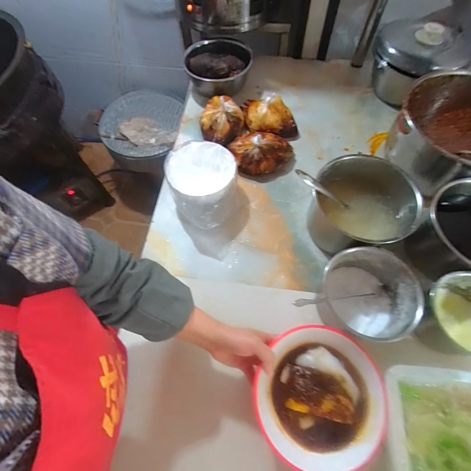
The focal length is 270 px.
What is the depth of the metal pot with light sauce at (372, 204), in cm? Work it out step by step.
Edge pixels: (307, 210), (423, 210)
Actual size ≈ 24.7 cm
Size in the image = 423 - 307 = 116 px
Depth = focal length · actual size / size in the image = 270 · 24.7 / 116 = 57.5 cm
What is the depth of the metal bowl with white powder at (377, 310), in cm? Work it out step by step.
Edge pixels: (320, 294), (424, 294)
Actual size ≈ 19.5 cm
Size in the image = 424 - 320 = 104 px
Depth = focal length · actual size / size in the image = 270 · 19.5 / 104 = 50.6 cm
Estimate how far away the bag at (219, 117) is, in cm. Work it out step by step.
Edge pixels: (223, 95), (224, 146)
Actual size ≈ 13.9 cm
Size in the image = √((224 - 223)² + (146 - 95)²) = 51 px
Depth = focal length · actual size / size in the image = 270 · 13.9 / 51 = 73.6 cm
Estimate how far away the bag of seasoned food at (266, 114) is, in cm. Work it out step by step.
Edge pixels: (244, 121), (295, 121)
Actual size ≈ 13.9 cm
Size in the image = 295 - 244 = 51 px
Depth = focal length · actual size / size in the image = 270 · 13.9 / 51 = 73.6 cm
